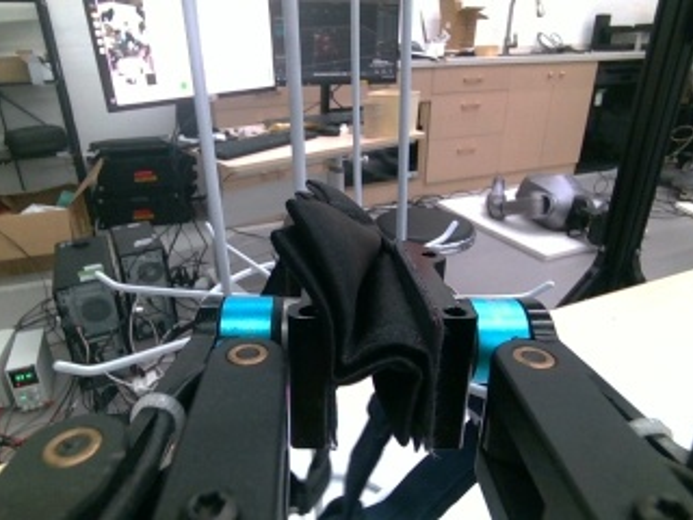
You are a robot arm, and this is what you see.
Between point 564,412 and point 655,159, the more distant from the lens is point 655,159.
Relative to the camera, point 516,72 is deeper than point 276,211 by 3.4 feet.
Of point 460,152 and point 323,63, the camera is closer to point 323,63.
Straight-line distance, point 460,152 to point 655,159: 5.8 feet.
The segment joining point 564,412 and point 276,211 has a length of 6.4 feet.
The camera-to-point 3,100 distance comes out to 8.1 feet.
